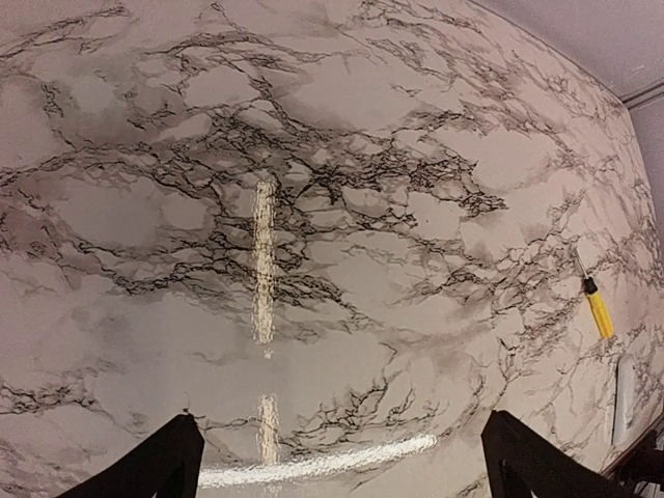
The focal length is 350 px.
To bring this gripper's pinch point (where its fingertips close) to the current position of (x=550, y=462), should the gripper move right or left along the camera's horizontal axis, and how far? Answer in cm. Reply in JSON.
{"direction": "right", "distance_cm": 4.6}

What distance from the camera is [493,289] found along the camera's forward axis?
307mm

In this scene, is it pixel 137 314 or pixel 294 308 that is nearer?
pixel 137 314

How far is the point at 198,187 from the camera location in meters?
0.22

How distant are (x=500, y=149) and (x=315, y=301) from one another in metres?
0.26

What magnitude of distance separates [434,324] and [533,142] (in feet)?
0.90

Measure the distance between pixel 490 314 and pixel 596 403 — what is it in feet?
0.87

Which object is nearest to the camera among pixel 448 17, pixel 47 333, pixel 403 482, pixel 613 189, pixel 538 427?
pixel 47 333

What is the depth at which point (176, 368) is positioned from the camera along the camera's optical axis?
7.93 inches

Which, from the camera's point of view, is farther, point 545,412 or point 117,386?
point 545,412

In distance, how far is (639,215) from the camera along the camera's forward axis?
1.625 feet

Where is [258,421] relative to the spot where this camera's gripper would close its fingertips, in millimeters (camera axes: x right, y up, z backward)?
(-55, -59, -122)

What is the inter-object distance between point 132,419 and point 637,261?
2.369 feet

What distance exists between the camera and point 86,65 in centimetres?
19.9

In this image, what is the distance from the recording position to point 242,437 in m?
0.21

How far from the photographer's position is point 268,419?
218 millimetres

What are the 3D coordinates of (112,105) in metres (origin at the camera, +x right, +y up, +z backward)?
(-0.167, 0.112, -0.206)

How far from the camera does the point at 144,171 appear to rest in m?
0.21

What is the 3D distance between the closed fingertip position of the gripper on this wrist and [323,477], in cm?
17.1

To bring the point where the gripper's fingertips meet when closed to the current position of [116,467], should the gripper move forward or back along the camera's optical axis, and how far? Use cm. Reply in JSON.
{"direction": "back", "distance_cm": 3.4}

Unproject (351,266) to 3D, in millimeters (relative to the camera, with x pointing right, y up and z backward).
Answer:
(9, -7, -257)

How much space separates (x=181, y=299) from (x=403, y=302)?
0.16m

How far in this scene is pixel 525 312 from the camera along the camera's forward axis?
320 mm

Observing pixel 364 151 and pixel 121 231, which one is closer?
pixel 121 231

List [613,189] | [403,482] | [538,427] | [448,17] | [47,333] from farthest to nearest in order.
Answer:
[613,189] → [448,17] → [538,427] → [403,482] → [47,333]

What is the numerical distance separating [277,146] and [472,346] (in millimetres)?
233

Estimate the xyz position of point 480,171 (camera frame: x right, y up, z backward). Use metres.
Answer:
(0.142, 0.084, -0.324)
